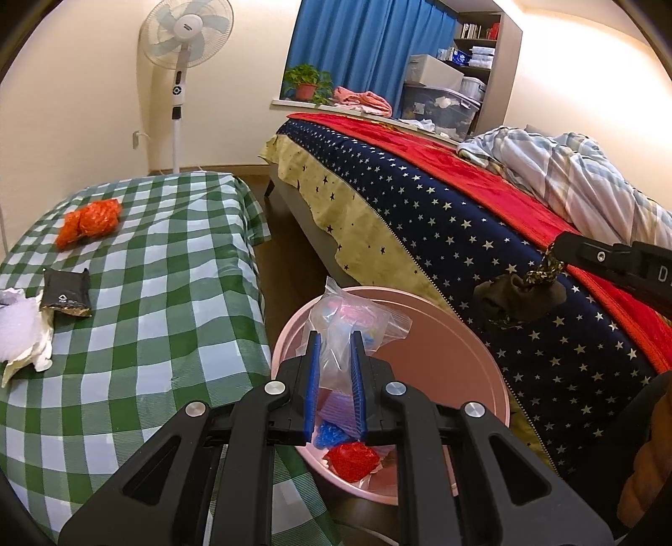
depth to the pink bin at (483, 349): 0.26 m
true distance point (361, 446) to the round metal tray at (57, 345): Not in the image
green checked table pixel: (168, 294)
